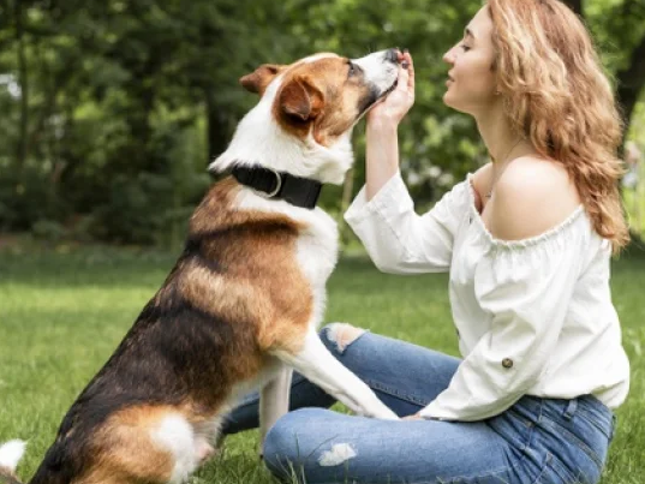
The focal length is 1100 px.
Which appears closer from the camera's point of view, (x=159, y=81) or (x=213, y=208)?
(x=213, y=208)

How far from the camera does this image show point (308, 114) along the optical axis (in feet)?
13.2

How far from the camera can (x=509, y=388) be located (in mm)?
3413

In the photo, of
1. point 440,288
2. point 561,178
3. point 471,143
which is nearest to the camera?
point 561,178

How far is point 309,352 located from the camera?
149 inches

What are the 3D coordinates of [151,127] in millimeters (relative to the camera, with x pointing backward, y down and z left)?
(-20715, -2155, 3221)

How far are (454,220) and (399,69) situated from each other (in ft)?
2.08

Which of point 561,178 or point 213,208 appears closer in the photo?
point 561,178

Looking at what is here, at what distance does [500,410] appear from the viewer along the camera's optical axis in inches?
139

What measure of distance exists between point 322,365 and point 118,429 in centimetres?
73

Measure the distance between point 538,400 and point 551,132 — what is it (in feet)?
2.84

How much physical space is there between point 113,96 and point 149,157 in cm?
132

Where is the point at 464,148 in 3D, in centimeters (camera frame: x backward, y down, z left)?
(-2454, -209, -316)

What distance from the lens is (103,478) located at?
3.59 meters

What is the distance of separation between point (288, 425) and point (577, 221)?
1.15 m

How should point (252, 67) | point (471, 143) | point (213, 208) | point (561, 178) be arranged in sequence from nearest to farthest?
point (561, 178) < point (213, 208) < point (252, 67) < point (471, 143)

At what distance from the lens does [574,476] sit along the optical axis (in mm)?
3621

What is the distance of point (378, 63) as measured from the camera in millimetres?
4289

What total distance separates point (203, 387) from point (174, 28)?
15.9 meters

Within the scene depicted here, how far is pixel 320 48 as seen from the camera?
21.7m

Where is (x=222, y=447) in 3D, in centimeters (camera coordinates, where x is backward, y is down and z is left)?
(-463, 87, 42)

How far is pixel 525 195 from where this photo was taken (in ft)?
11.0

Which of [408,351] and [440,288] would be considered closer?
[408,351]
